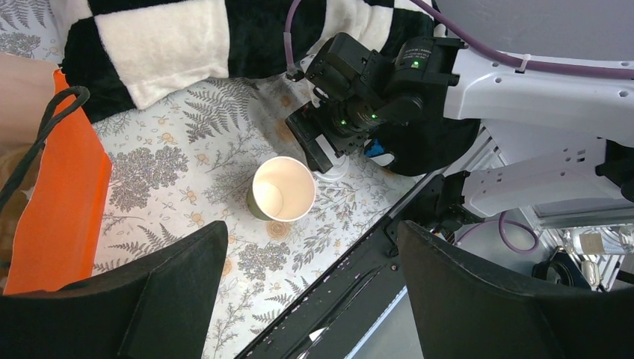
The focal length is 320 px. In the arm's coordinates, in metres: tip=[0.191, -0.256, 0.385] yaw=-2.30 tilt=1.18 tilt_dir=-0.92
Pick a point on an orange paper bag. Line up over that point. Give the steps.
Orange paper bag: at (56, 235)
Where the gripper would land: (211, 254)
Gap right in the image ≈ -0.149 m
Gap up in the image ≈ 0.006 m
Image right, in the arm's axes = (cos(yaw), sin(yaw)) = (cos(-2.30), sin(-2.30)) = (-0.666, -0.746)
Image up, in the arm's axes = (-sin(yaw), cos(yaw)) = (0.746, -0.666)
Move = gap right × image right + gap up × image up = -0.149 × (-0.666, -0.746) + 0.006 × (0.746, -0.666) = (0.104, 0.107) m
New position = tip + move = (0.191, -0.256) + (0.104, 0.107) = (0.295, -0.149) m
Distance to move = √(0.104² + 0.107²) = 0.149 m
Lined up before moving (within 0.02 m)? 0.149 ≥ 0.02, so no
